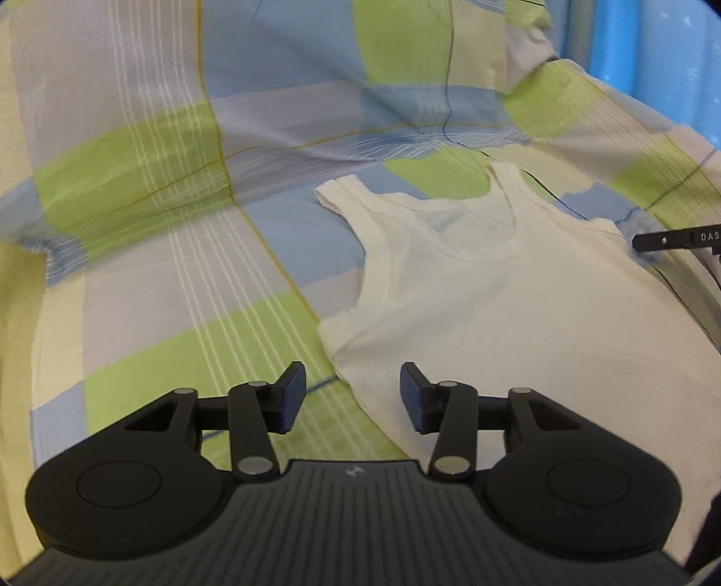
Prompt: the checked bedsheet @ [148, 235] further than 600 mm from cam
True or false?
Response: false

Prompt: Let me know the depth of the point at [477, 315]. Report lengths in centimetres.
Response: About 20.9 cm.

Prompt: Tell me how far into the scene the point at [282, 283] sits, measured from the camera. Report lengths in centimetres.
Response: I'd say 23.0 cm.

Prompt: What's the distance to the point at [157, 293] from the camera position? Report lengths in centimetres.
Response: The depth is 22.0 cm.

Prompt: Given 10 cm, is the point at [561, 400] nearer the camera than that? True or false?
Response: false

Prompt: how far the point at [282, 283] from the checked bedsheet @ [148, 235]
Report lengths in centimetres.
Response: I get 15.2 cm.

